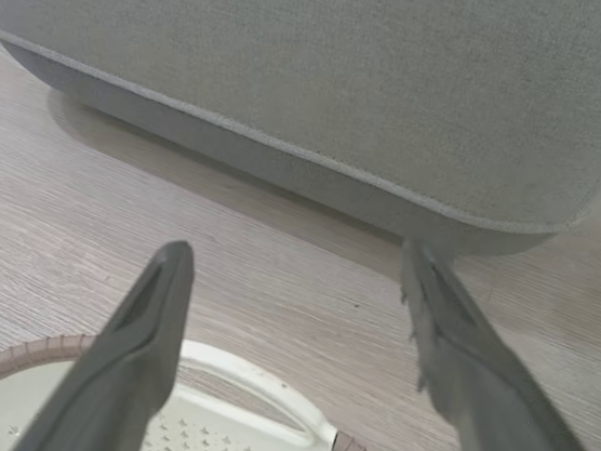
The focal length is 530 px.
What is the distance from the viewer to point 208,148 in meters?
0.465

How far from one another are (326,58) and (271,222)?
0.690ft

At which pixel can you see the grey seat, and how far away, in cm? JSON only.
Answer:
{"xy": [328, 2], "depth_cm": 30.5}

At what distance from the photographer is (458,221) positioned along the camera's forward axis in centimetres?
38.1

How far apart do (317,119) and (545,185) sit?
15.9cm

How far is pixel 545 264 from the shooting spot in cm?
51.2

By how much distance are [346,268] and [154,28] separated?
258 mm

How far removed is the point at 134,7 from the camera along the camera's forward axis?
36.6cm

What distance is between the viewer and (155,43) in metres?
0.383

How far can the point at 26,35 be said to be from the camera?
44.0cm

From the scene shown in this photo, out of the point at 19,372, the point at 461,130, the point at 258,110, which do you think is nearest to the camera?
the point at 19,372

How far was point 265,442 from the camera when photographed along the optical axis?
0.897 feet

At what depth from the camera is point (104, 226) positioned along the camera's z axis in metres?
0.489

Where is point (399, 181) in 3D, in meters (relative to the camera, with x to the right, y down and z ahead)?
(0.070, -0.032, 0.378)

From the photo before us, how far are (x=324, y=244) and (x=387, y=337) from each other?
0.104 meters

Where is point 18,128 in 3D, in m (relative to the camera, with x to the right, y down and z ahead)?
(-0.297, -0.103, 0.557)

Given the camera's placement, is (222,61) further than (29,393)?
Yes

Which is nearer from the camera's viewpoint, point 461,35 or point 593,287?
point 461,35
